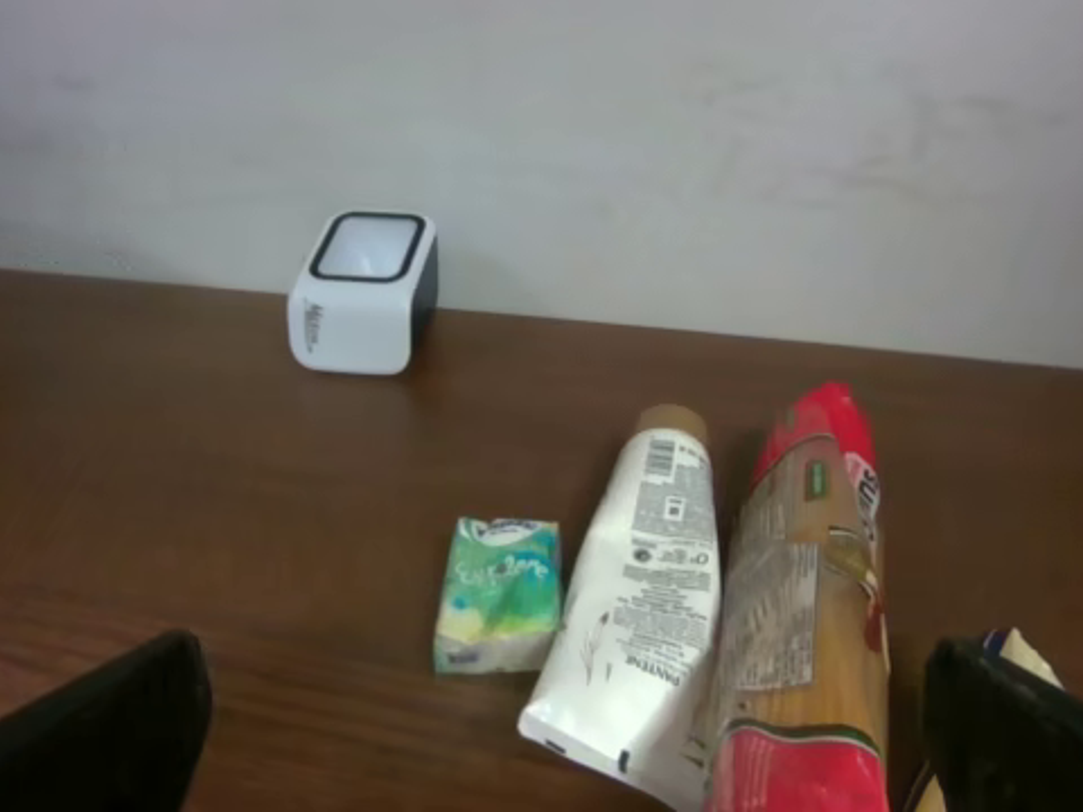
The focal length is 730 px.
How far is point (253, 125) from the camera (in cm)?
60.6
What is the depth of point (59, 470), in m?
0.42
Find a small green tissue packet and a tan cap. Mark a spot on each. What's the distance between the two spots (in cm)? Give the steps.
Small green tissue packet: pixel (502, 583), depth ≈ 30.9 cm
Tan cap: pixel (666, 416), depth ≈ 39.6 cm
Offset across the image ≈ 10.7 cm
Depth offset = 39.6 - 30.9 = 8.7 cm
Distance = √(offset across the image² + depth offset²) = √(10.7² + 8.7²) = 13.8 cm
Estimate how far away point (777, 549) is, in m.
0.29
